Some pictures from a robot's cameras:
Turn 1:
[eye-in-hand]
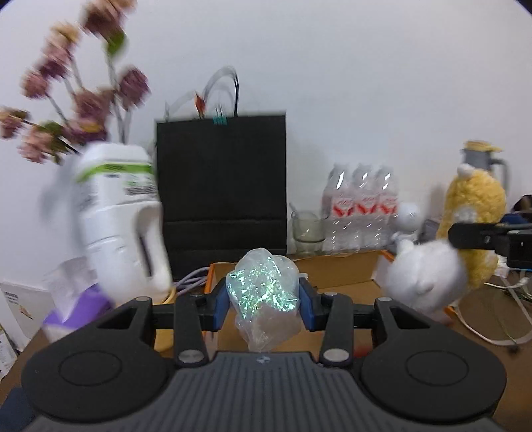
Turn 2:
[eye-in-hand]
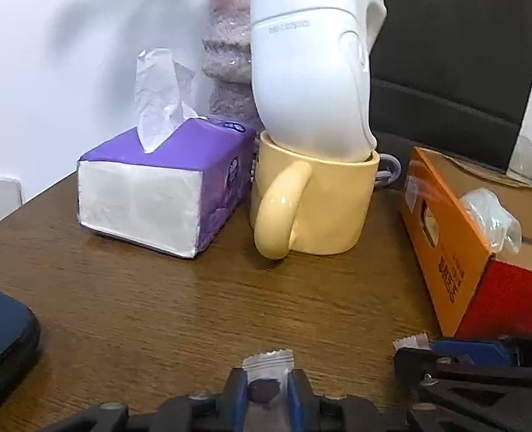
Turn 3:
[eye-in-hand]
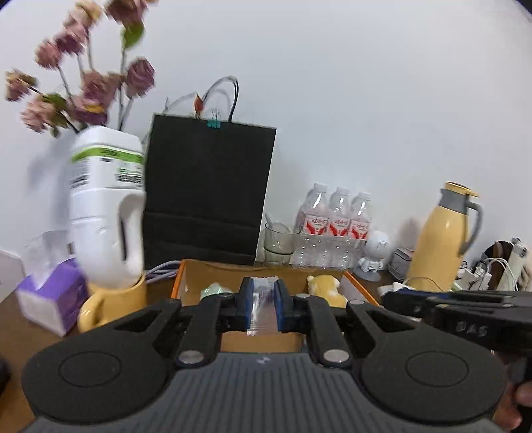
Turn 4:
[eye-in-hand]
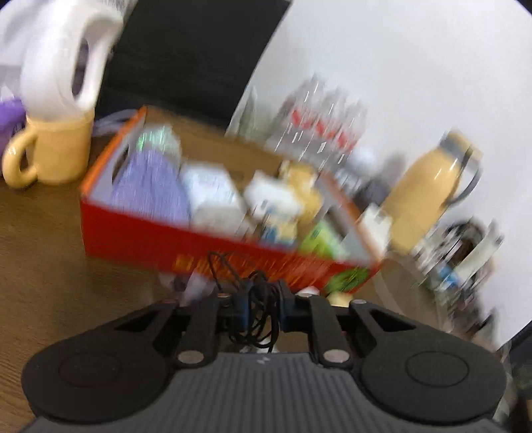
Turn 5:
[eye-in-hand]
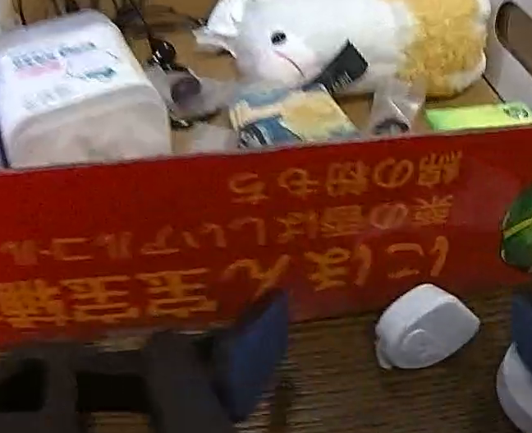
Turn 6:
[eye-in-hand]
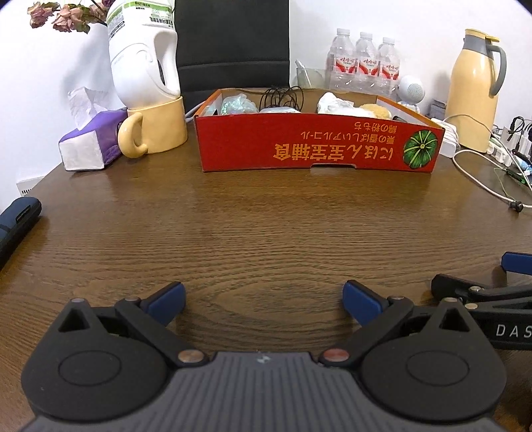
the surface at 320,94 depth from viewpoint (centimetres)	43
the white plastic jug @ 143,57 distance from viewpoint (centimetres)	26
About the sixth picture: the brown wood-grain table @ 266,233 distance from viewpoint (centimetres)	21
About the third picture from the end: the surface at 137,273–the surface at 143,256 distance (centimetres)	2
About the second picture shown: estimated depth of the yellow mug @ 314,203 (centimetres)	29
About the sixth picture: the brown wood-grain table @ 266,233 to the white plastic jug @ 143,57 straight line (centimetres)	30
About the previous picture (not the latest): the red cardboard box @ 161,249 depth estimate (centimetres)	16
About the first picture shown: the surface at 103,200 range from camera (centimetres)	25
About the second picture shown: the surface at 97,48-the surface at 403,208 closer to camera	surface at 403,208
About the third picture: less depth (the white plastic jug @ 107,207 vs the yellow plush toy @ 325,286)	white plastic jug
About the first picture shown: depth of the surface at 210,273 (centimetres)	39
